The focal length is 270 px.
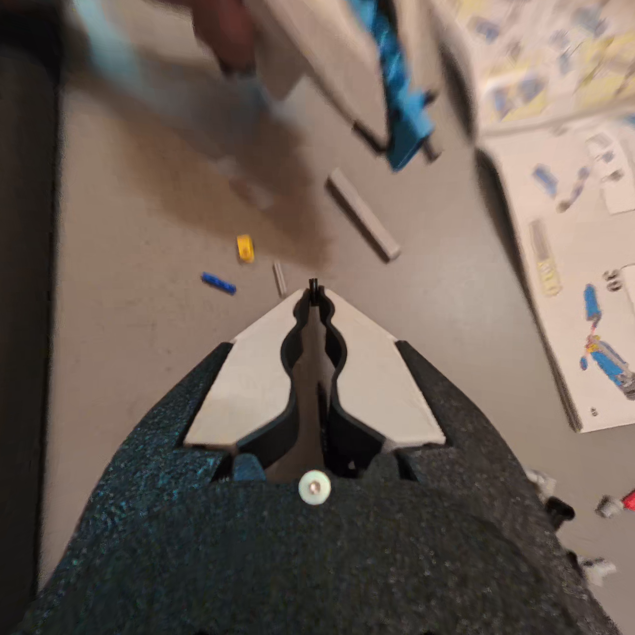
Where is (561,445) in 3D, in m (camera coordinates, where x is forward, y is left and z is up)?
(0.145, -0.133, -0.070)

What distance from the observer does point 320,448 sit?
0.510 ft

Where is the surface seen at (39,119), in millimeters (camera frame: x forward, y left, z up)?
(194, 203, 144)

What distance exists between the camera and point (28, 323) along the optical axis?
169 millimetres

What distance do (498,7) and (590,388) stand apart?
256mm

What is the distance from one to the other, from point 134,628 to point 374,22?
0.155 m

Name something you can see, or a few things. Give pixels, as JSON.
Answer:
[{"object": "small black pin", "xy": [313, 286]}]

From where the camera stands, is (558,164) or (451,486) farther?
(558,164)

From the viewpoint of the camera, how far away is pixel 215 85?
0.666 ft

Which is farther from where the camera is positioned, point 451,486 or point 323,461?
point 323,461

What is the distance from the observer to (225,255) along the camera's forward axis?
7.11 inches

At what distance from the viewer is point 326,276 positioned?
0.173 metres

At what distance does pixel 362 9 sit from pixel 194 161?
0.151 m

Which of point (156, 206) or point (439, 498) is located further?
point (156, 206)

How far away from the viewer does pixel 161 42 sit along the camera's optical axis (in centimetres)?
21.3

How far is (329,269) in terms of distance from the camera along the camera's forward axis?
0.174 m

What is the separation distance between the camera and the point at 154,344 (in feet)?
0.571
